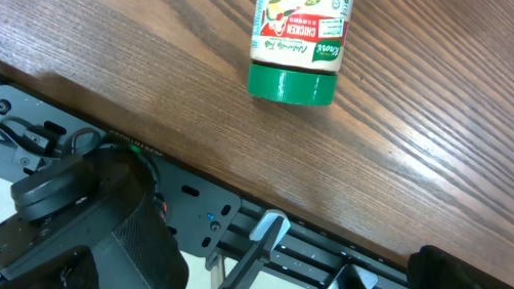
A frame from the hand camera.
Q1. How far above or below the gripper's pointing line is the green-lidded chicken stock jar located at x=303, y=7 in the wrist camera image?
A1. Up 5.9cm.

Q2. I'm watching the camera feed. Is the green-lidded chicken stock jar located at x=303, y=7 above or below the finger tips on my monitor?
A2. Above.

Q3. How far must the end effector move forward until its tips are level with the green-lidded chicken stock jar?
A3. About 15.5cm.

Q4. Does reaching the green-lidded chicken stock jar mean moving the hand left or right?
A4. Right.

